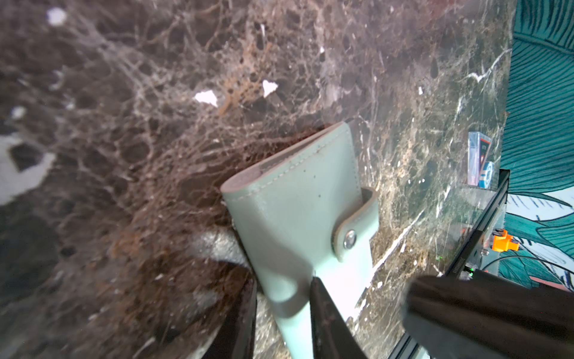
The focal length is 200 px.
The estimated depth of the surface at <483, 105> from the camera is 28 cm.
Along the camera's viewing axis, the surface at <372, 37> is 13 cm out.
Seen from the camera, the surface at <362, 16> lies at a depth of 12 cm.
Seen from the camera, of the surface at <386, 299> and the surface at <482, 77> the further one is the surface at <482, 77>.
